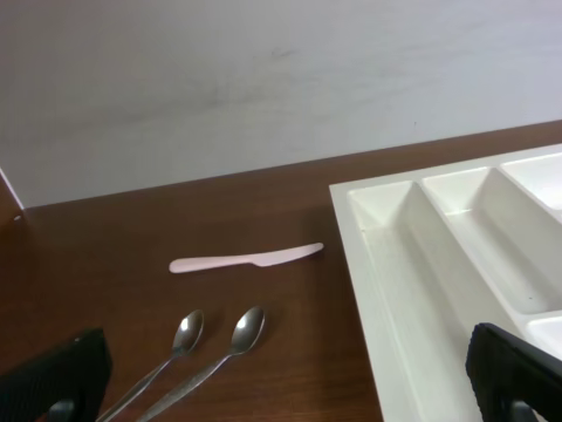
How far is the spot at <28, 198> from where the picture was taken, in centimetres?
69.6 cm.

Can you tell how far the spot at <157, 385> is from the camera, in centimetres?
30.0 cm.

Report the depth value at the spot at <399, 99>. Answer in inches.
22.5 in.

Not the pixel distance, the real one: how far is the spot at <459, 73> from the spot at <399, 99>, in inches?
3.6 in.

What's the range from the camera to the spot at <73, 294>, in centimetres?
43.3 cm.

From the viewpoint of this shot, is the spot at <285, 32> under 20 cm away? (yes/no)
No.

